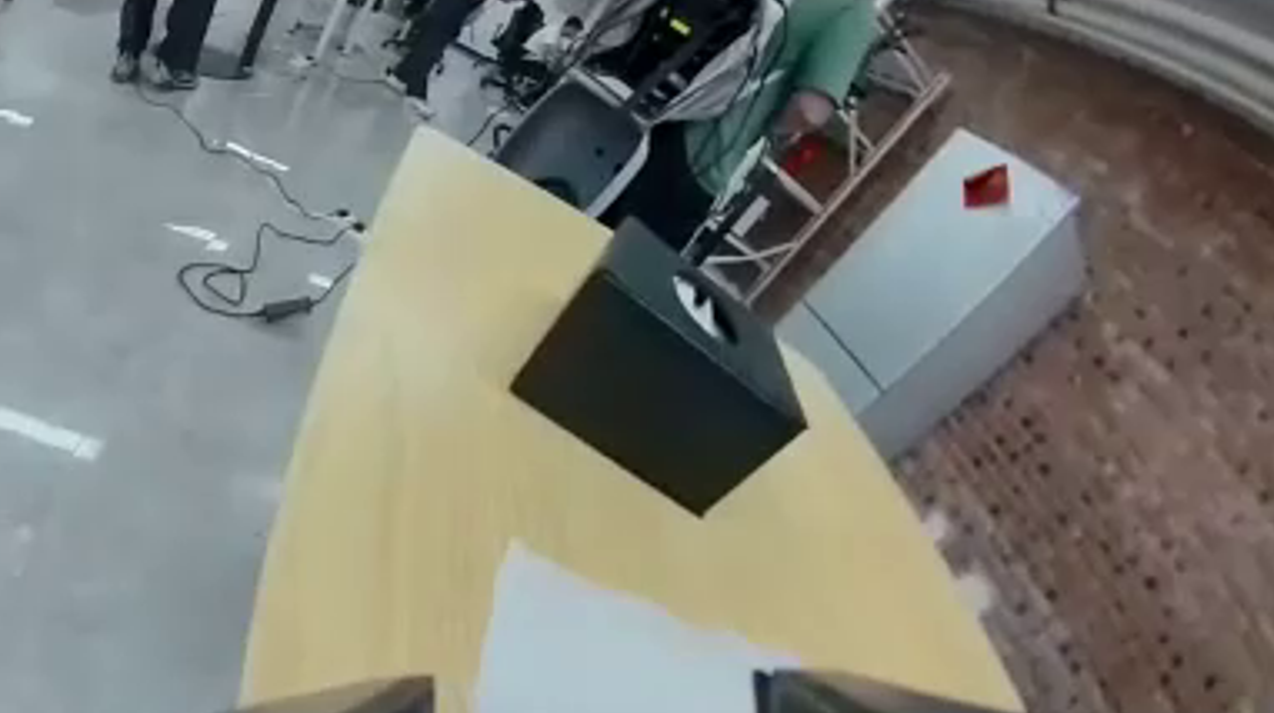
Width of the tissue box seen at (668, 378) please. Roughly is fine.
Side to side, the width of the tissue box seen at (668, 378) is about 11 cm.
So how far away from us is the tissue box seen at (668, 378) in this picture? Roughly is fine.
The z-distance from the camera to the tissue box seen at (668, 378) is 21 cm.
